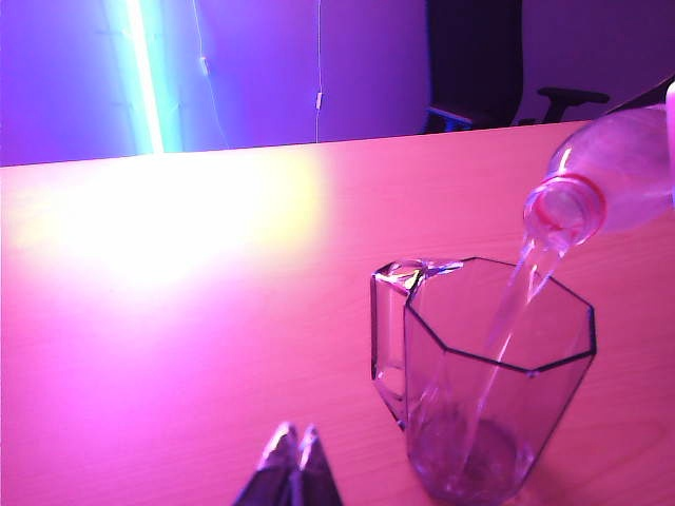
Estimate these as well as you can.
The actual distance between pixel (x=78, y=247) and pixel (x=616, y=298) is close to 48 cm.
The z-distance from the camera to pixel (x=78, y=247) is 45 cm.
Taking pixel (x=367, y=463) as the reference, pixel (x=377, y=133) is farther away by 176 cm.
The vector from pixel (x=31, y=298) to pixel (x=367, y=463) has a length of 30 cm.
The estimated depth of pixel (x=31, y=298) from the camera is 38 cm.
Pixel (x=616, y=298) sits 39 cm from the camera.
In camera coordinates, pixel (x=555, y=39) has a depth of 203 cm.
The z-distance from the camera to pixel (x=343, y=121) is 196 cm.
